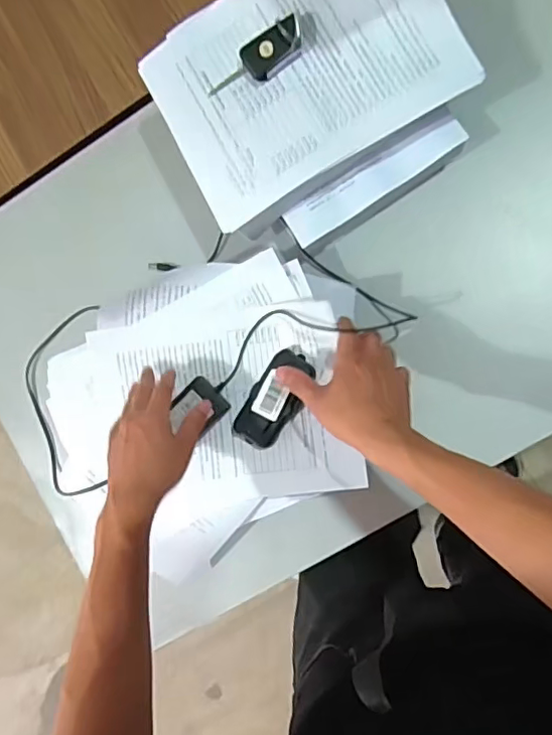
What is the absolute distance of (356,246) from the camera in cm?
68.4

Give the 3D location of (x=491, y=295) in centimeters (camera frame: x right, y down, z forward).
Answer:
(24.5, -8.2, 66.5)

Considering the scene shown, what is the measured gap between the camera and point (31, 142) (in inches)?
29.58

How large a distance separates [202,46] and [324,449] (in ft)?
1.440

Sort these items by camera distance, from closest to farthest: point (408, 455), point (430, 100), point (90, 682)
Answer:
point (90, 682)
point (408, 455)
point (430, 100)

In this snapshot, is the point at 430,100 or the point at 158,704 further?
the point at 158,704

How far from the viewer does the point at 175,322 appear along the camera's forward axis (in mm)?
655

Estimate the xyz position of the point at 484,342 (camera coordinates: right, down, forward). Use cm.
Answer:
(23.8, -2.8, 66.6)

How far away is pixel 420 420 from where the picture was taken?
0.681 metres

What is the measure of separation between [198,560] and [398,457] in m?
0.331

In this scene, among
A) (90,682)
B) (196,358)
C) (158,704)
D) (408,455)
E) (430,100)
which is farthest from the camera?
(158,704)

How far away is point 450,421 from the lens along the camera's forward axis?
2.222ft

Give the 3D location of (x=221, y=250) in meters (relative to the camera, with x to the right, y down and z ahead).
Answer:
(-0.066, -0.142, 0.705)

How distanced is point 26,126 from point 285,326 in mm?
441

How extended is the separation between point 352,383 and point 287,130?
265mm

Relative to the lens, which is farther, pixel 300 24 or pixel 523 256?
pixel 523 256

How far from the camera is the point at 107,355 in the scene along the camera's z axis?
2.166ft

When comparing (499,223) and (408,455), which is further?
(499,223)

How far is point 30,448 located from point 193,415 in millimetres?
279

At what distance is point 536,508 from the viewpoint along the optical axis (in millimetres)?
414

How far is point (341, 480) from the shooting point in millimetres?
619

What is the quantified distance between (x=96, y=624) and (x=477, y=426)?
0.453 metres

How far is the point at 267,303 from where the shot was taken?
640 mm
